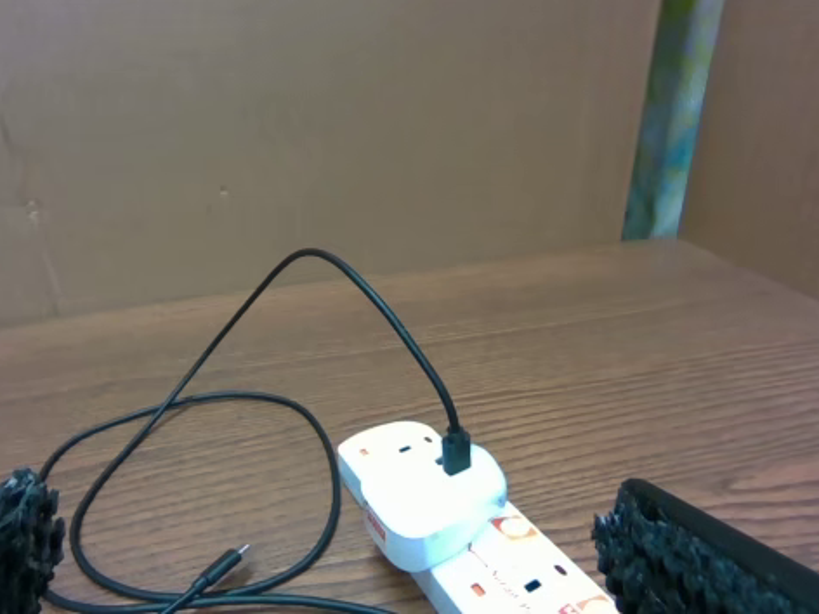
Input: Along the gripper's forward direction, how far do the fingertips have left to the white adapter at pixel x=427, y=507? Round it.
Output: 0.13 m
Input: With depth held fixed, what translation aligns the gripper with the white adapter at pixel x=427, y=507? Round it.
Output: Right by 0.04 m, down by 0.13 m
